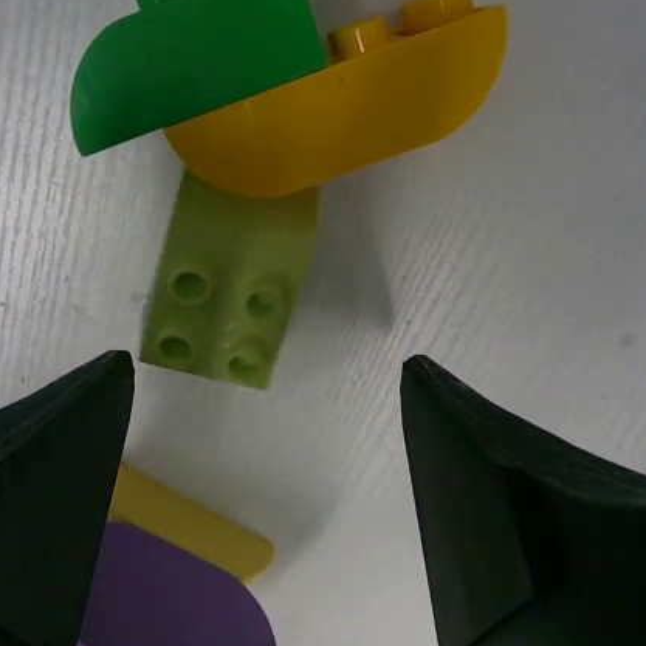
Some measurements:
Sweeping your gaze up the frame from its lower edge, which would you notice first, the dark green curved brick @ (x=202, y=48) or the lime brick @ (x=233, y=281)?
the lime brick
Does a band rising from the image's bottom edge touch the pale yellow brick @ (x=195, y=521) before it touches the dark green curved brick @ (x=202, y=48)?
yes
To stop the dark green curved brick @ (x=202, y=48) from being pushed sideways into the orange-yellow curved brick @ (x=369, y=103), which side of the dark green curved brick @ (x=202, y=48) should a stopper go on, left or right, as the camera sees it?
right
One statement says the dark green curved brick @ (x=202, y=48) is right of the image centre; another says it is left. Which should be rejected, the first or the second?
the first
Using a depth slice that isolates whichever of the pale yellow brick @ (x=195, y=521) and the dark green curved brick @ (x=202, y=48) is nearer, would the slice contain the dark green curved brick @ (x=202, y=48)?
yes
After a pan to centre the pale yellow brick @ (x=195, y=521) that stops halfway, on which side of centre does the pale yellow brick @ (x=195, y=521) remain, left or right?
left
